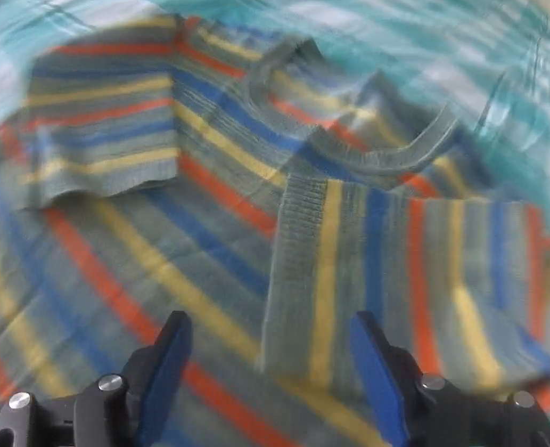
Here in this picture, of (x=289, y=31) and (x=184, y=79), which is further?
(x=289, y=31)

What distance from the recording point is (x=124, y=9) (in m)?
0.33

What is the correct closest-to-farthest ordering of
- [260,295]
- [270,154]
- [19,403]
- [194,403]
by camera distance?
[19,403] < [194,403] < [260,295] < [270,154]

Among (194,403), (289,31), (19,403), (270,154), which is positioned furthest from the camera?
(289,31)

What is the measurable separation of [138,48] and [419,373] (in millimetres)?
286

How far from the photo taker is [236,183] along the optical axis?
0.20 metres

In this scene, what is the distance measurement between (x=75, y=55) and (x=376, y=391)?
0.30m

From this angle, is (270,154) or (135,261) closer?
(135,261)

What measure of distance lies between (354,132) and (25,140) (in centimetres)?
24.8

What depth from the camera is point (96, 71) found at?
0.21 meters

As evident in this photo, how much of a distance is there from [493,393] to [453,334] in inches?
1.65

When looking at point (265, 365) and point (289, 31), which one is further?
point (289, 31)

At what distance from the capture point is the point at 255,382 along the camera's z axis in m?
0.14

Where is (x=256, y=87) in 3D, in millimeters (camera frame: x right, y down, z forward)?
(-14, -108, 244)

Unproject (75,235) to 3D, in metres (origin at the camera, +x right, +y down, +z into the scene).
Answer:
(-0.117, 0.006, 0.167)

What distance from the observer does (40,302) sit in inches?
5.59

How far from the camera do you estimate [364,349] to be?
0.09 metres

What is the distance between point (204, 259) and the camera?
0.555ft

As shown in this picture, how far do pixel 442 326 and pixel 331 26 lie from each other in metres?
0.34

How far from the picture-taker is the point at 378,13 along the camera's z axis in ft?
1.32

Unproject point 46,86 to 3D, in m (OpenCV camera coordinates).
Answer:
(-0.183, -0.112, 0.198)

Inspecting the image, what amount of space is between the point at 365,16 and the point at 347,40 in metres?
0.12

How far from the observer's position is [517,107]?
31.3cm
